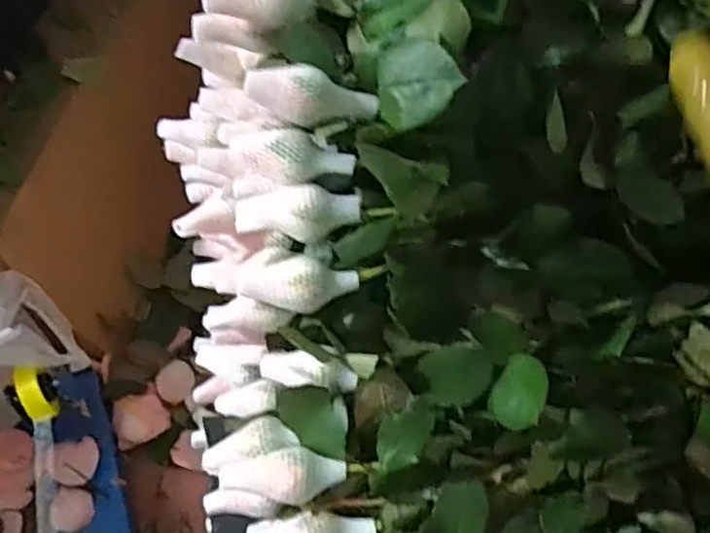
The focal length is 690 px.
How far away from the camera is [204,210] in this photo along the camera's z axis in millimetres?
530

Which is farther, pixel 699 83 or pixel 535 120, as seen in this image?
pixel 535 120

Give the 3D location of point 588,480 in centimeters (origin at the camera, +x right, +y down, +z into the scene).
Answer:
(16.6, 15.2, 48.5)

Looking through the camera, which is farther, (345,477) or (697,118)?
(345,477)

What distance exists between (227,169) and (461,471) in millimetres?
277

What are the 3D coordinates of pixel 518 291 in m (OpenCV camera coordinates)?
(0.122, 0.018, 0.511)

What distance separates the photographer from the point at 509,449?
468 mm

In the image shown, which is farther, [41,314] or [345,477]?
[41,314]

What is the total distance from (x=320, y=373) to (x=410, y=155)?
0.17m

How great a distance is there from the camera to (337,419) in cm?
46.6

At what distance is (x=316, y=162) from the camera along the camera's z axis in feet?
1.47

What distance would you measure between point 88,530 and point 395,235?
1.335 feet

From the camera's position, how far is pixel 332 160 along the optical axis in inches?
17.84

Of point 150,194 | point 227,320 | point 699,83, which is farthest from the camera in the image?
point 150,194

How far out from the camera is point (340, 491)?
465 millimetres

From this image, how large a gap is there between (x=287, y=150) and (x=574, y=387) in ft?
0.81

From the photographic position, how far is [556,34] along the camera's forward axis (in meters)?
0.45

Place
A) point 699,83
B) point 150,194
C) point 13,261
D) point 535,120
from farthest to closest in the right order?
point 150,194 → point 13,261 → point 535,120 → point 699,83

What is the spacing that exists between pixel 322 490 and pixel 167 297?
379 mm

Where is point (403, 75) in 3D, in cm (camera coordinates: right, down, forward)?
(2.6, -10.3, 36.8)

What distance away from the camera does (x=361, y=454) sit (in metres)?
0.46

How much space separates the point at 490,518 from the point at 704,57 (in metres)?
0.32

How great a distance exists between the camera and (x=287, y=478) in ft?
1.50
